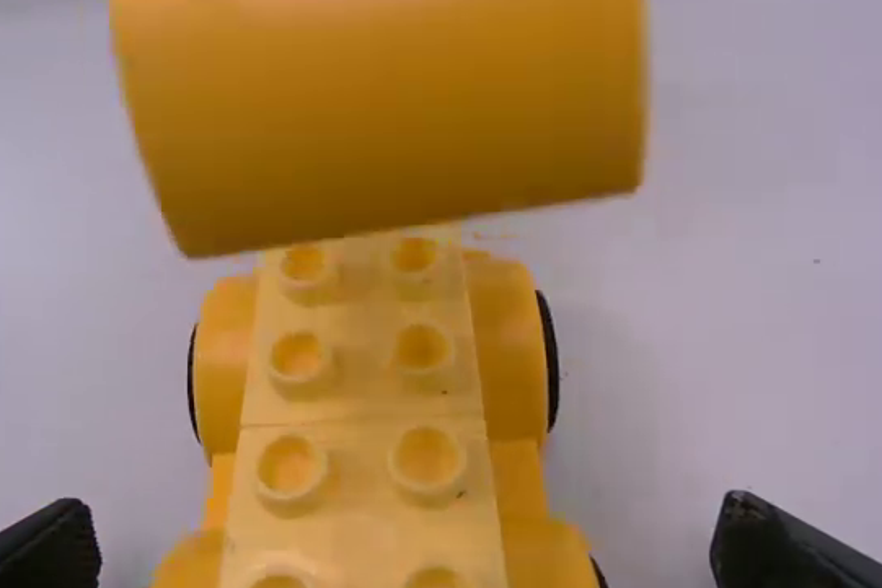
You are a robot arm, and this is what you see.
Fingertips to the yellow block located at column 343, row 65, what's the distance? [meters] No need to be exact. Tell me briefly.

Straight-line range from the fingertips to the yellow block located at column 343, row 65: 0.07 m.

